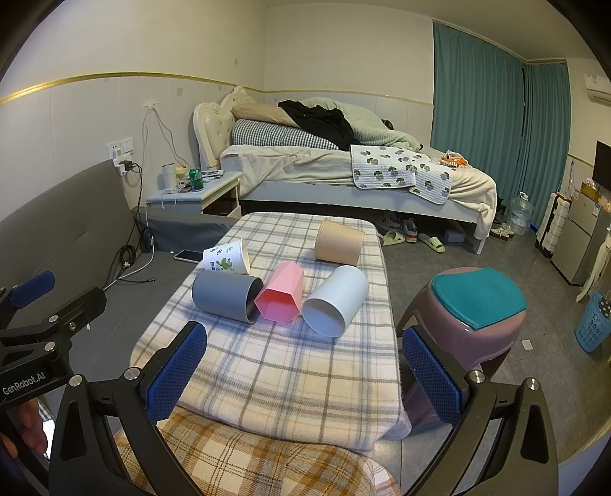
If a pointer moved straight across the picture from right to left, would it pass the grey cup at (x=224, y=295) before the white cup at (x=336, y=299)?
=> no
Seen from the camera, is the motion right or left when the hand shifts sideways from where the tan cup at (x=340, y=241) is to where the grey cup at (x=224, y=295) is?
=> left
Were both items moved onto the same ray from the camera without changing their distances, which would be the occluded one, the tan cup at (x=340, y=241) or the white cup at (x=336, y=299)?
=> the tan cup
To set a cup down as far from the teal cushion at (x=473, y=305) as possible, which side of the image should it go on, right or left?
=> left
